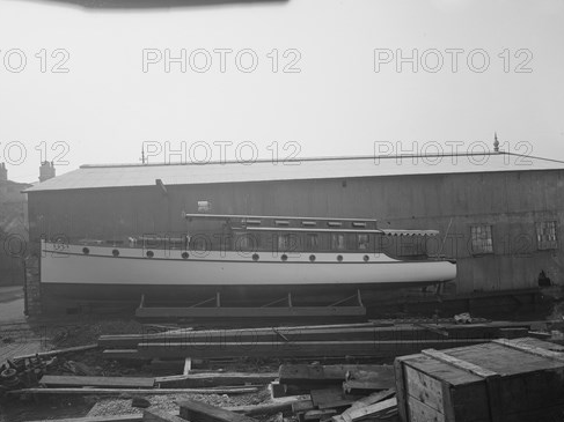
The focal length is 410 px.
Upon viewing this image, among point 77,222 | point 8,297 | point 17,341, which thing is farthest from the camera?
point 8,297

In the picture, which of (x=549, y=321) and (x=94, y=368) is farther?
(x=549, y=321)

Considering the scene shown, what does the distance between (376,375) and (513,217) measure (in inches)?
575

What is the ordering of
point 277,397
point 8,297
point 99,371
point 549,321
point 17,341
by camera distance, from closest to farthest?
1. point 277,397
2. point 99,371
3. point 17,341
4. point 549,321
5. point 8,297

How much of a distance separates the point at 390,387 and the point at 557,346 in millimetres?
1670

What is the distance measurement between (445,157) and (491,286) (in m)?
6.77

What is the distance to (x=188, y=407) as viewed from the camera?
4.48m

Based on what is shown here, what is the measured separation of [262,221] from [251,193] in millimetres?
1579

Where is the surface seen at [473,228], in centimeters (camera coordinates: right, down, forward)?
(751, 68, 1675)

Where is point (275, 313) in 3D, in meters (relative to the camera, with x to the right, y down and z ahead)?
(-0.23, 3.11, 12.47)

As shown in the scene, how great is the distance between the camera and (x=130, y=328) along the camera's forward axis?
10.4m

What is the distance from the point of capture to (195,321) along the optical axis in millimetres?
12002

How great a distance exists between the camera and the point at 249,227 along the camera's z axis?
13.8m

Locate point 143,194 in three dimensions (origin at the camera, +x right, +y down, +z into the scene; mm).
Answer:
(-5246, -608, 15170)

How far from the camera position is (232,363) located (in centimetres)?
779

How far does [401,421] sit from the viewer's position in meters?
3.80

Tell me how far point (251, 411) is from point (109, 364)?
13.7 feet

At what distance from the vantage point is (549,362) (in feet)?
11.3

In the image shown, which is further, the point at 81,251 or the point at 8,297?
the point at 8,297

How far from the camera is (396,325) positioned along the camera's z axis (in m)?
8.87

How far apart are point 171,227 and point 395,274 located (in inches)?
324

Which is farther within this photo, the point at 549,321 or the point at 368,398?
the point at 549,321

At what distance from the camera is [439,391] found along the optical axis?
10.5 feet
